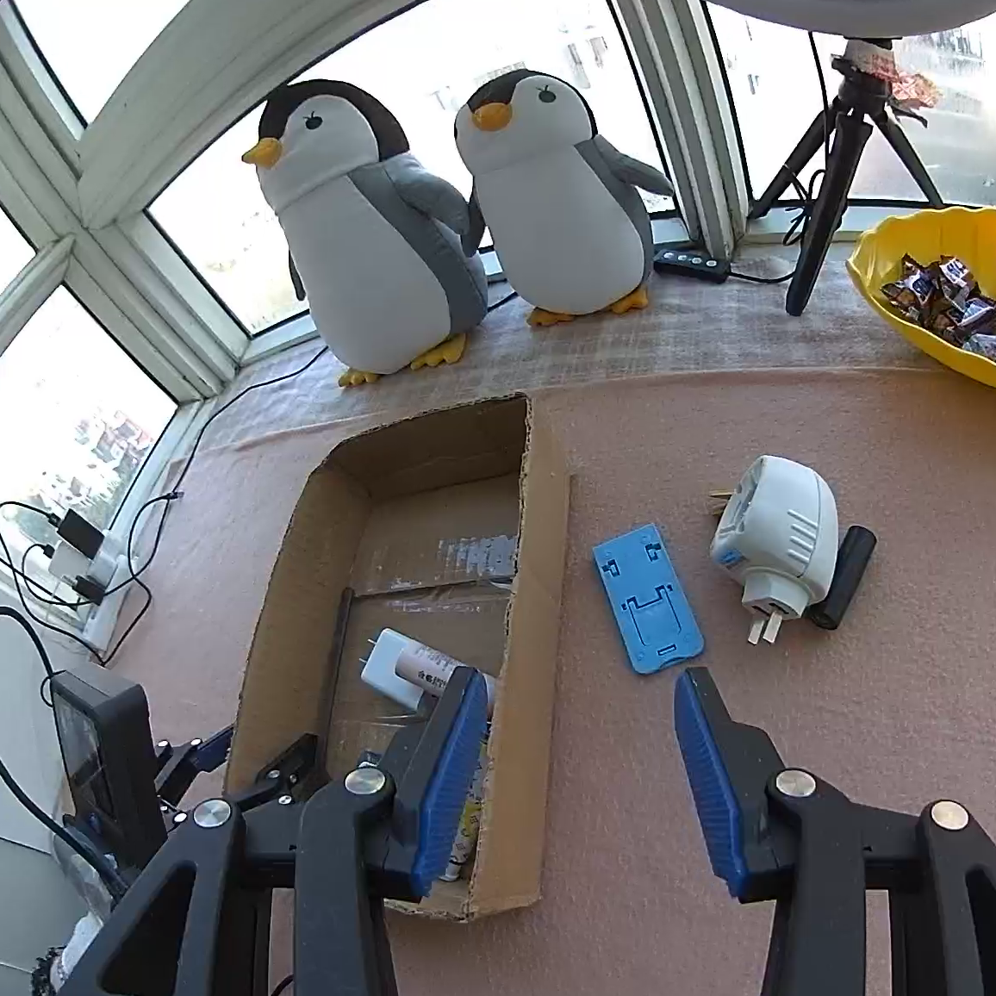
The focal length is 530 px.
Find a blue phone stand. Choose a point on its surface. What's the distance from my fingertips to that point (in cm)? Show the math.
Where the fingertips would meet: at (583, 691), depth ~ 12.9 cm
Blue phone stand: at (644, 603), depth ~ 26.8 cm
Ahead = object depth - fingertip depth = 26.8 - 12.9 = 13.9 cm
Right of the fingertips ~ 3.2 cm
Down from the fingertips ~ -0.7 cm
Distance = sqrt(ahead**2 + right**2 + down**2) = sqrt(13.9**2 + 3.2**2 + (-0.7)**2) = 14.3 cm
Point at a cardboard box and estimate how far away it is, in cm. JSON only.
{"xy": [530, 566], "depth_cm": 24.1}
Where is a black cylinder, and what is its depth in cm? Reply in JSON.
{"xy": [844, 578], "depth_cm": 22.9}
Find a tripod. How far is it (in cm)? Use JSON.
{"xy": [832, 168], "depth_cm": 26.1}
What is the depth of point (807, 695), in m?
0.223
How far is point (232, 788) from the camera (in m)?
0.226
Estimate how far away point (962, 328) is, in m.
0.263
